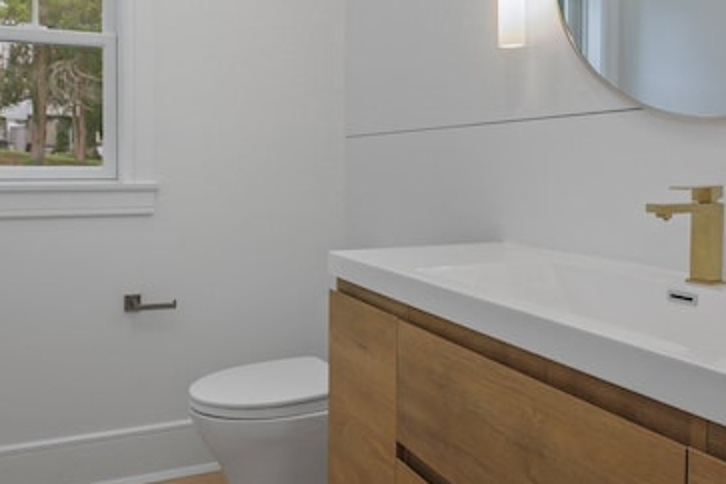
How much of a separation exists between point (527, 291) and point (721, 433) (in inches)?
24.9

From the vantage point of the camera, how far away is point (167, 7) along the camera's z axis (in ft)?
6.78

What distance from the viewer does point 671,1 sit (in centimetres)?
119

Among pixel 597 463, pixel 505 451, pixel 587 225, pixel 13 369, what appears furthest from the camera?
pixel 13 369

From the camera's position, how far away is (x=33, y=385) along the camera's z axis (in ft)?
6.66

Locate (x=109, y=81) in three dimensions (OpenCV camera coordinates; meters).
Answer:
(-0.89, -0.56, 2.11)

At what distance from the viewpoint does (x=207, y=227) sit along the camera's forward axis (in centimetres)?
222

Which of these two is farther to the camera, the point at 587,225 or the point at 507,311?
the point at 587,225

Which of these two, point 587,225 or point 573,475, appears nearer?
point 573,475

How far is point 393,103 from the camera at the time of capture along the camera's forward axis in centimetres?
209

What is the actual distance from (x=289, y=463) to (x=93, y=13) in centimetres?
163

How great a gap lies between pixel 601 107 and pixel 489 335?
66 centimetres

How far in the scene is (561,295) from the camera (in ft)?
4.12

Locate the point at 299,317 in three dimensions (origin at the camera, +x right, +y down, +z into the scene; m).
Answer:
(-0.25, 0.28, 2.42)

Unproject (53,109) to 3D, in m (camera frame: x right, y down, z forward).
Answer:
(-1.08, -0.46, 2.10)

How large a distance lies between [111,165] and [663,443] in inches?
76.9

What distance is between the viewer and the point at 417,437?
110 centimetres

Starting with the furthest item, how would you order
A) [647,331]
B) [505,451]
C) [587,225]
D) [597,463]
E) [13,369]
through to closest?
1. [13,369]
2. [587,225]
3. [647,331]
4. [505,451]
5. [597,463]

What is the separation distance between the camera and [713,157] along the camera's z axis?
114 centimetres

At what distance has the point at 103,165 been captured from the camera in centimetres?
216

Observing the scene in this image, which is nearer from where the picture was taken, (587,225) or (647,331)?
(647,331)

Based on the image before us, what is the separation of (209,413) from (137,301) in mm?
602

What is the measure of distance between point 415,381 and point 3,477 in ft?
5.26
